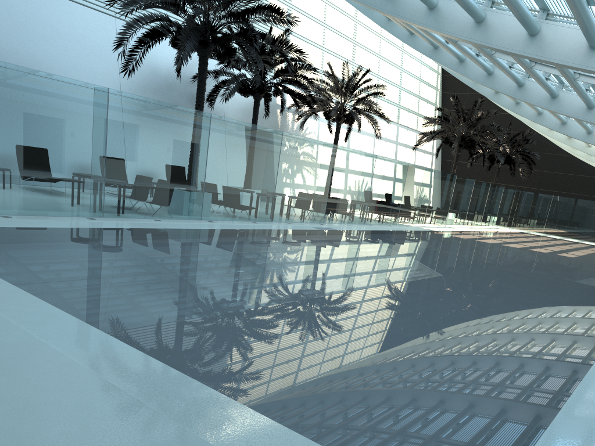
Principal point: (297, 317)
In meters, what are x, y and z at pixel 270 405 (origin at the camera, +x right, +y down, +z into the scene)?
(-0.19, 0.63, 3.63)

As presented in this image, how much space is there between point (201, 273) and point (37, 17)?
13.1 meters

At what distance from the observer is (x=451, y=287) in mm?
9390

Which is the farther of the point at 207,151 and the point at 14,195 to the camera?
the point at 207,151

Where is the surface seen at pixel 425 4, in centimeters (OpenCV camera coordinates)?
(228, -559, 906)

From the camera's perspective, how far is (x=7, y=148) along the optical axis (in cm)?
919

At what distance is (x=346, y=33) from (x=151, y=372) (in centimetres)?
2973

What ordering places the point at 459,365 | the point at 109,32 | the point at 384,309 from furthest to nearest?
the point at 109,32 > the point at 384,309 > the point at 459,365

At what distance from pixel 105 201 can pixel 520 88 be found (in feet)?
36.9

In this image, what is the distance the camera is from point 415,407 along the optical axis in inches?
156

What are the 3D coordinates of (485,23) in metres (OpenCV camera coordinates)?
(3.15, -4.93, 8.50)

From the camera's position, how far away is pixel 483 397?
14.4 feet

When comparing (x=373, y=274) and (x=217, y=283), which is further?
(x=373, y=274)

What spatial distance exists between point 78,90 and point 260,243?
4.64m

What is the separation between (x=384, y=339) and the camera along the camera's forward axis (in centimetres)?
560

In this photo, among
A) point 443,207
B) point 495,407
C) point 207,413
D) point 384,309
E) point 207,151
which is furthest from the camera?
point 443,207

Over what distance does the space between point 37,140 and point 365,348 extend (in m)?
8.00

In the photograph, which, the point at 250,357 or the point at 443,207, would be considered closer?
the point at 250,357

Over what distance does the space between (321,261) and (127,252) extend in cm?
375

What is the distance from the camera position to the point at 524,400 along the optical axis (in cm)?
444

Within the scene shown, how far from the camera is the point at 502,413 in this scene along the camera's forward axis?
410 centimetres

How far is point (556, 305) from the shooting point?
923 cm

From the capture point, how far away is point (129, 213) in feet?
38.0
